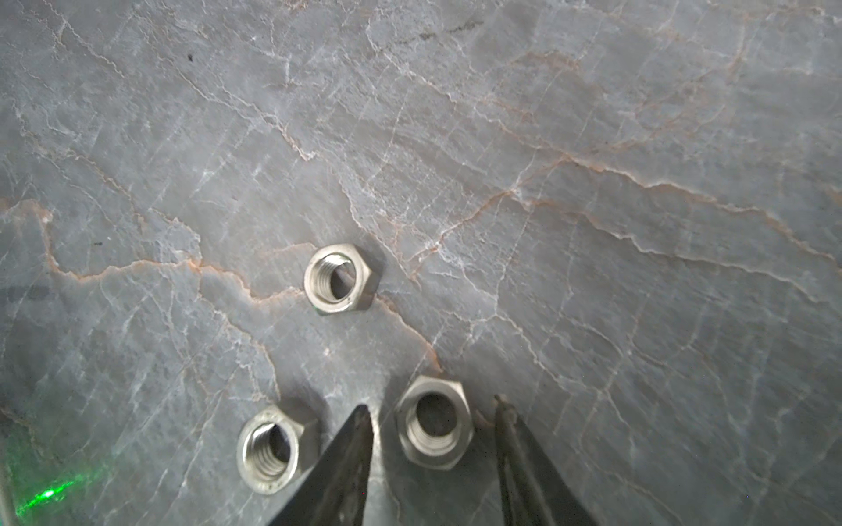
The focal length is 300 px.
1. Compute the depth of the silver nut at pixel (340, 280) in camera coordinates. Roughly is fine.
12 centimetres.
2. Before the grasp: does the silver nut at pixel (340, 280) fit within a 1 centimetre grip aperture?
No.
